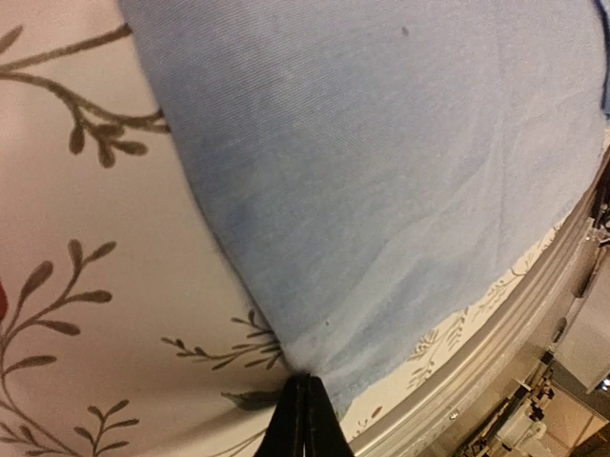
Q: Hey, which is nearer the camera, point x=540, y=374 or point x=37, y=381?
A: Point x=37, y=381.
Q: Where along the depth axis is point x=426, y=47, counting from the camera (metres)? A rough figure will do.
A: Approx. 0.07 metres.
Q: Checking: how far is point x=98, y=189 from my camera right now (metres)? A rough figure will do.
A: Approx. 0.05 metres.
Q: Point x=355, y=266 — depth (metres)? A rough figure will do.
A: Approx. 0.08 metres.
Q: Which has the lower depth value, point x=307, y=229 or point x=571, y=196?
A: Point x=307, y=229.
